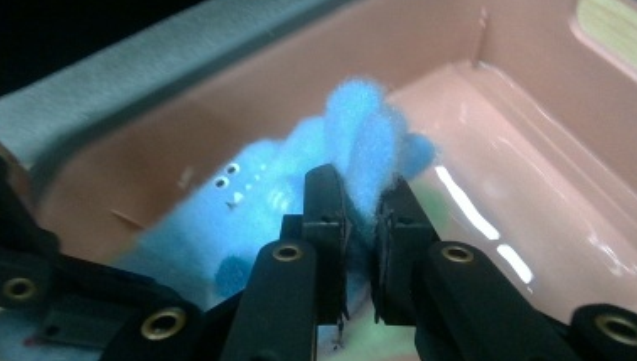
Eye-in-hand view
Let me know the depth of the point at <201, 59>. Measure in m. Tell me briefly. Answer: The point at <201, 59> sits 0.169 m from the camera.
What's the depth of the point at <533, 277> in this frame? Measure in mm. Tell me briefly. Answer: From where the picture was taken, the point at <533, 277> is about 178 mm away.
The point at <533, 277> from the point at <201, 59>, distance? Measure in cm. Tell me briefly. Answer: Straight-line distance, the point at <533, 277> to the point at <201, 59>: 18.9 cm.
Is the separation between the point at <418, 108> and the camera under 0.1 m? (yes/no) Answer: No.
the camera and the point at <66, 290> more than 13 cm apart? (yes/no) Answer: No.
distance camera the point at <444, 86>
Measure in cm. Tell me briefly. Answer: The z-distance from the camera to the point at <444, 86> is 23.2 cm.
